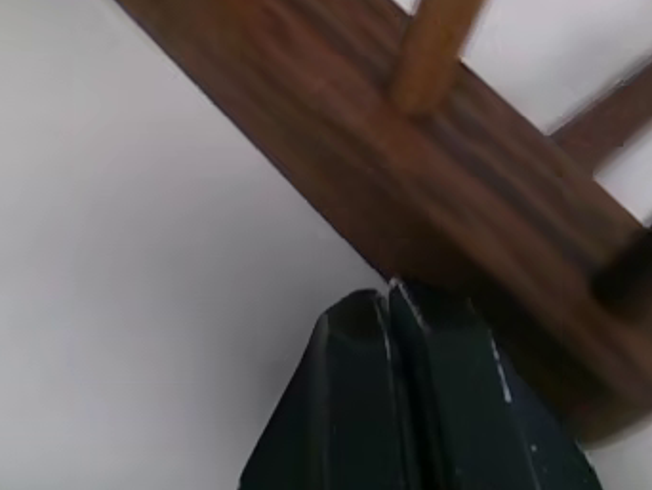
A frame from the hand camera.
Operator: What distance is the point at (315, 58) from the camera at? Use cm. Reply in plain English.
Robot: It's roughly 10.9 cm from the lens.
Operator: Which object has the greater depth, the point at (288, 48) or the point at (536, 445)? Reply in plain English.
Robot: the point at (288, 48)
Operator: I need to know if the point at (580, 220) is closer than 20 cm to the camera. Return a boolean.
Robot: true
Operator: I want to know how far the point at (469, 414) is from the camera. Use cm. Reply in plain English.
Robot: 6.5 cm, roughly.
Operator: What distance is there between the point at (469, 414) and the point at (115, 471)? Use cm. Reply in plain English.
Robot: Around 5.1 cm, point to point.
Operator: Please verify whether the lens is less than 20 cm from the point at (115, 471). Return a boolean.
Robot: true
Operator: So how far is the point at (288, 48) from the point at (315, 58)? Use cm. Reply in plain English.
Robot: About 0.5 cm apart.
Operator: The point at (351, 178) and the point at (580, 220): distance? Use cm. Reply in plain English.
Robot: 3.1 cm or so.
